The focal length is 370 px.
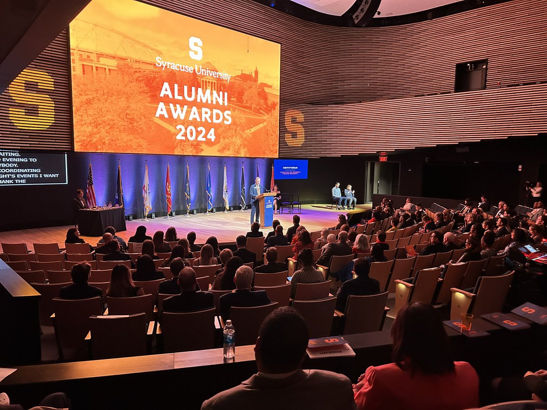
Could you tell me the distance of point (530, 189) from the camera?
1259cm

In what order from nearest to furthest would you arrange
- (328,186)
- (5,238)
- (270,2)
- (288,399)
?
(288,399) → (5,238) → (270,2) → (328,186)

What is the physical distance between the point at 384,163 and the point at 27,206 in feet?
57.9

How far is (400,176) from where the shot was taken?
58.8 ft

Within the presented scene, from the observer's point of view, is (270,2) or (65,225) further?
(270,2)

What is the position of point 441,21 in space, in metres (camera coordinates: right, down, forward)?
(7.03, -7.66, 15.63)

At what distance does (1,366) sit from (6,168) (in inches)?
369

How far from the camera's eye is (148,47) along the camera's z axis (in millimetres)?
11211

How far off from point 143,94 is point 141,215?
4614mm

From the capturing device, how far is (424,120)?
14.8m

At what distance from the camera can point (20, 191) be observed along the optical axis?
1080 cm

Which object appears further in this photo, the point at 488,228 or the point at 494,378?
the point at 488,228

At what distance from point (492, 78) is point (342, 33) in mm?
6910

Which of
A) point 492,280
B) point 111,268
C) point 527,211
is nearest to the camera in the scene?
point 492,280

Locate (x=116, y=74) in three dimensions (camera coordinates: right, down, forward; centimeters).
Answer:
(-450, -374, 1077)

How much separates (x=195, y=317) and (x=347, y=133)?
15473mm

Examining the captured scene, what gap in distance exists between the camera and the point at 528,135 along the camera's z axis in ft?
39.8

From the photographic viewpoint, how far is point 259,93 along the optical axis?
1445 cm

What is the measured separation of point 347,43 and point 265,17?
4.68m

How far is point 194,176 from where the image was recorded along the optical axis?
15.6 metres

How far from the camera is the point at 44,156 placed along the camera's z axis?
433 inches

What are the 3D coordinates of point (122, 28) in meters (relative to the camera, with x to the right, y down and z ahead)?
(-4.28, -5.01, 10.65)

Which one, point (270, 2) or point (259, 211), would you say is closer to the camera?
point (259, 211)
